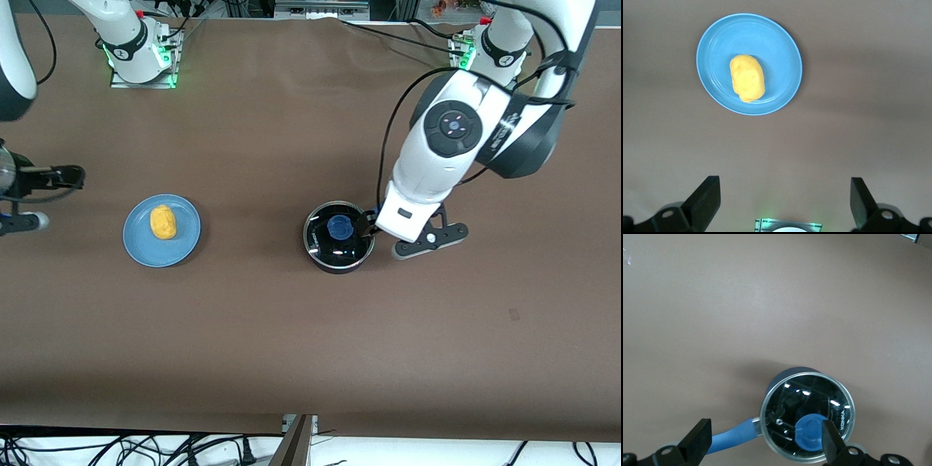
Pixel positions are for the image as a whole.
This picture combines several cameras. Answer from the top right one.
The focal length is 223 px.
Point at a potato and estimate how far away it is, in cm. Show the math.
Position in the image: (747, 78)
Opposite edges: (744, 54), (751, 101)
Apparent size = sqrt((751 - 744)^2 + (101 - 54)^2) = 48 px
Physical size: about 8.6 cm
Distance from the camera = focal length * physical size / apparent size = 223 * 8.6 / 48 = 40.0 cm
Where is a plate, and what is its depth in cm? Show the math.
Position in the image: (780, 54)
Opposite edges: (710, 25), (787, 102)
Apparent size = sqrt((787 - 710)^2 + (102 - 25)^2) = 109 px
Physical size: about 19.7 cm
Distance from the camera = focal length * physical size / apparent size = 223 * 19.7 / 109 = 40.3 cm
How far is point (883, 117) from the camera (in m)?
0.488
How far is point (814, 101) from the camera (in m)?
0.470
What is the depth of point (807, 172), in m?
0.553
